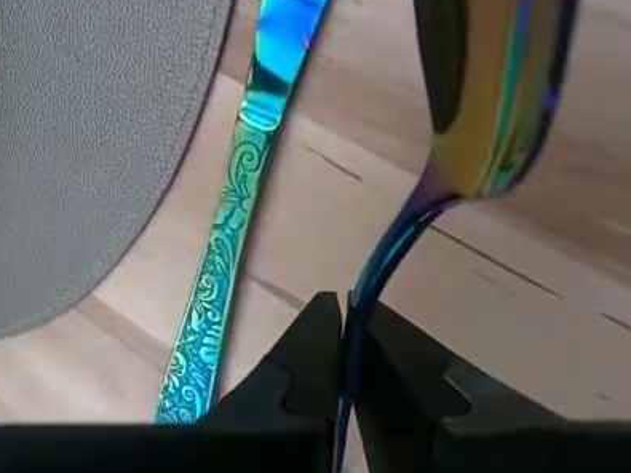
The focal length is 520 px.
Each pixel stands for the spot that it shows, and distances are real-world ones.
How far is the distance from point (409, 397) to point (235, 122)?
8.7 cm

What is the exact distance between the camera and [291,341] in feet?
0.26

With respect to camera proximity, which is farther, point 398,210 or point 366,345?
point 398,210

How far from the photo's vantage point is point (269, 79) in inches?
4.82

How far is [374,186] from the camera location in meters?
0.12

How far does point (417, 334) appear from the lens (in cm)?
8.3

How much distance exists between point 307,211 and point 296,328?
0.172 feet

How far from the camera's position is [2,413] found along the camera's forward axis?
0.22 meters

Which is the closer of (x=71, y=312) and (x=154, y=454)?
(x=154, y=454)

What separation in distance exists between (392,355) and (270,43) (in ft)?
0.26

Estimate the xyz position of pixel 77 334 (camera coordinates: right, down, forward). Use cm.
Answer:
(-8.6, 3.5, 18.3)

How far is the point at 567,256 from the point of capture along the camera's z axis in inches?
4.48

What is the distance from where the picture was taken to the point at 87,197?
0.16m

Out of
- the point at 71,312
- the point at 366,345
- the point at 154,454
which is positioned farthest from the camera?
the point at 71,312

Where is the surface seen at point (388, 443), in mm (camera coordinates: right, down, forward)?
(10, 30, 76)

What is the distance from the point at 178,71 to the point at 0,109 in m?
0.07

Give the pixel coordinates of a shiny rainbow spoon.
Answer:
[496, 66]

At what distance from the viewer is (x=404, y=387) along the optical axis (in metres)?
0.07
